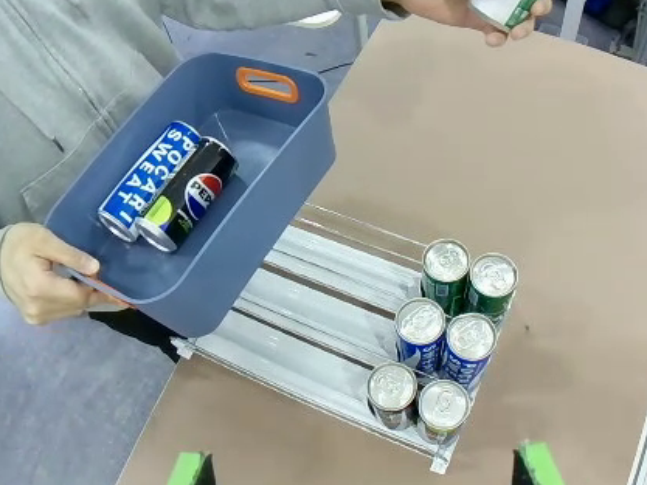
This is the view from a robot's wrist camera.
(1) With the camera turning rightward, would whatever is at the centre of the current view leave the shot later or earlier than the blue-and-white can at pixel 171,149?
Solution: Later.
(2) If a slot were cut just big enough for the black can at pixel 202,178 to pass through lying flat, could the blue bin at pixel 264,109 also pass through it?
Solution: No.
